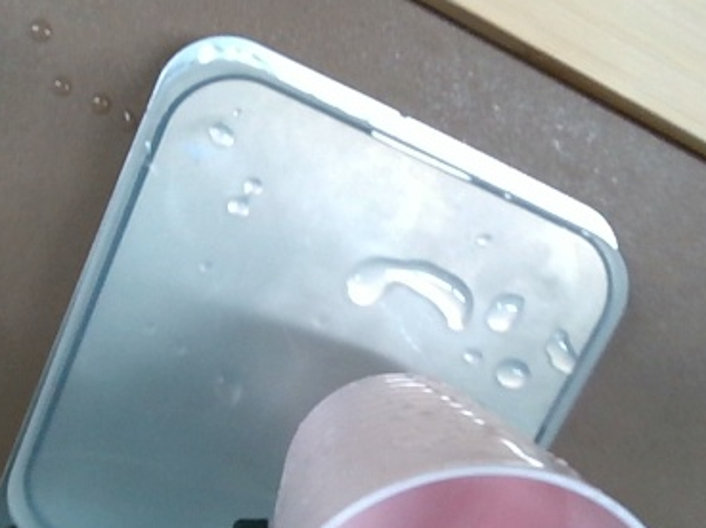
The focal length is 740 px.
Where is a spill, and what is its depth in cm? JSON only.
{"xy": [375, 276], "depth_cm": 19.9}
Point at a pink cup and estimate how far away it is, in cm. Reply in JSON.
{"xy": [439, 519], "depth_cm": 21.9}
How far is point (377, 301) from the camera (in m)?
0.201
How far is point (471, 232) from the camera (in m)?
0.199
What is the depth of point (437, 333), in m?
0.205
